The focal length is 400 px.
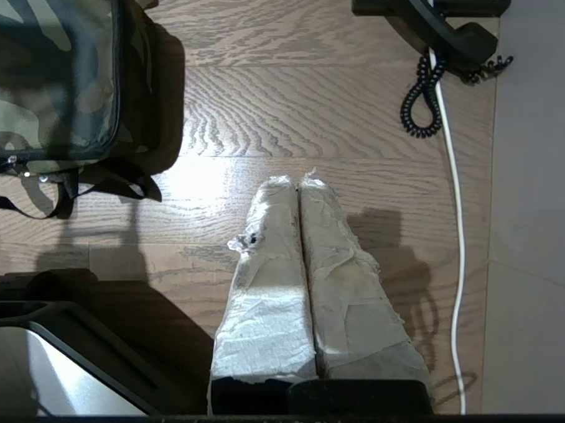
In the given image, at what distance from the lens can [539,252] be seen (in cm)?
50.1

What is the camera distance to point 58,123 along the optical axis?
0.416 metres

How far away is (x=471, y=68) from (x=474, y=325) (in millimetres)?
375

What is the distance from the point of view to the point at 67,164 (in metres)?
0.434

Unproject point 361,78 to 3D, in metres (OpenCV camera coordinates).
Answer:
(0.114, -0.194, 0.592)

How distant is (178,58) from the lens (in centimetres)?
58.0

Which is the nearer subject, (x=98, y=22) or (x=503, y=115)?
(x=98, y=22)

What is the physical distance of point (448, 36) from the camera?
521mm

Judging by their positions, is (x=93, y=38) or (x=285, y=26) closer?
(x=93, y=38)

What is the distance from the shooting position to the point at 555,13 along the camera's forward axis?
47.9cm

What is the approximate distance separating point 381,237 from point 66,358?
1.429 ft

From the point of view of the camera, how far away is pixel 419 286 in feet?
2.009

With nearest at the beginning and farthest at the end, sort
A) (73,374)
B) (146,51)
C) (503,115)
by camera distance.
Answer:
(73,374), (146,51), (503,115)

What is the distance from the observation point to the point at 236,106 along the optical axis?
0.589 meters

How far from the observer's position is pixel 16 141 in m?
0.417

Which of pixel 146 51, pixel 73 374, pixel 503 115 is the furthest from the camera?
pixel 503 115

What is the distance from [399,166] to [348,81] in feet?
0.480

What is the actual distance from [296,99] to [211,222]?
0.726 feet

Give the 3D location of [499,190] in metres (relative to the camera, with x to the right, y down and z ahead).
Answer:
(0.308, -0.030, 0.586)

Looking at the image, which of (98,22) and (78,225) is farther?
(78,225)

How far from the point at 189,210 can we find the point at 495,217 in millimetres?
447

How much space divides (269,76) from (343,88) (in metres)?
0.110

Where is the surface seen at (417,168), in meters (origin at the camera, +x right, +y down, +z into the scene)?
(0.197, -0.063, 0.600)
